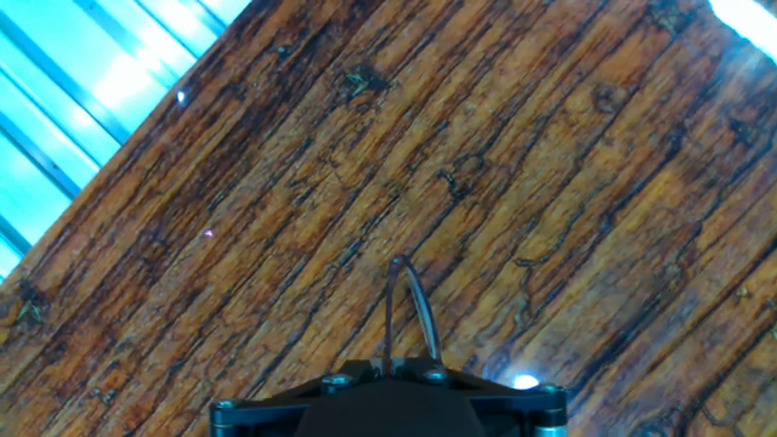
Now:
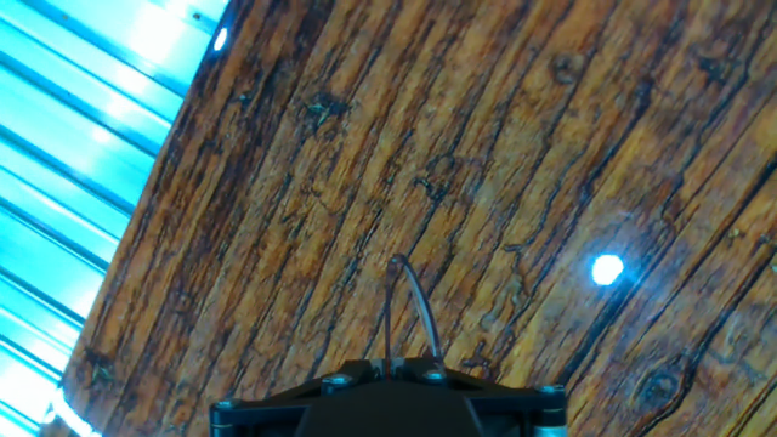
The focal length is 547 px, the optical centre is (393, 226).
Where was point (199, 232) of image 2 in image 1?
[196, 176]
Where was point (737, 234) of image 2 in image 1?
[745, 294]
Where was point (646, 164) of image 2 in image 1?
[668, 206]
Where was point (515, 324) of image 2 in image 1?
[512, 345]
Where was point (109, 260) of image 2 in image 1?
[82, 185]
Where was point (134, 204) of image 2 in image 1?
[130, 132]
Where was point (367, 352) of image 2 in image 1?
[347, 345]
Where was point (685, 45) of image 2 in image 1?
[719, 103]
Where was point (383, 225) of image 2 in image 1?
[396, 211]
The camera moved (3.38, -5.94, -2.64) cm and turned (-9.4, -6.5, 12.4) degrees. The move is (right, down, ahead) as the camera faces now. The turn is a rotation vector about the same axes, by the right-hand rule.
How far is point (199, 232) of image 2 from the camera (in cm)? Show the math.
Same point in image 1: (196, 176)
Lens distortion: small
Corrected for the turn = (196, 176) rotated by (9.4, 6.5, -12.4) degrees = (244, 124)
Shift in y = 124 - 232 = -108 px
Pixels from centre = 124 - 226 = -102 px
Depth = (focal length * move down - pixels from centre * move ahead) / shift = (547 * (-5.94) - (-102) * (-2.64)) / (-108) = (-3249.18 - 269.28) / (-108) = -3518.46 / (-108) = 32.6 cm
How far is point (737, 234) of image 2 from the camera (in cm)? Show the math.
Same point in image 1: (745, 294)
Lens distortion: small
Corrected for the turn = (745, 294) rotated by (9.4, 6.5, -12.4) degrees = (839, 115)
Shift in y = 115 - 234 = -119 px
Pixels from centre = 115 - 226 = -111 px
Depth = (focal length * move down - pixels from centre * move ahead) / shift = (547 * (-5.94) - (-111) * (-2.64)) / (-119) = (-3249.18 - 293.04) / (-119) = -3542.22 / (-119) = 29.8 cm
